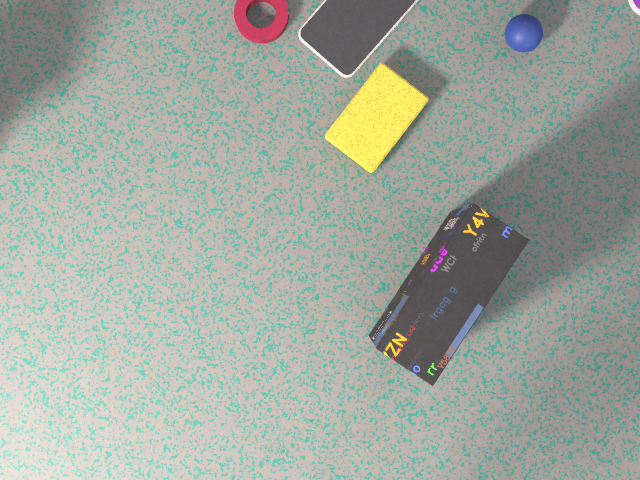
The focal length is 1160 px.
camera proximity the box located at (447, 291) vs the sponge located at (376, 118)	box
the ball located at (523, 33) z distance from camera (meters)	1.194
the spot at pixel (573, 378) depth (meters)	1.228
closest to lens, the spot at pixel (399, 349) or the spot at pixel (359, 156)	spot at pixel (399, 349)
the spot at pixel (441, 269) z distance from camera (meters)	1.041
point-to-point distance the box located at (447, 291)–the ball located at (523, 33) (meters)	0.316
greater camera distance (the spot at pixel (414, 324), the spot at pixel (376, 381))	spot at pixel (376, 381)
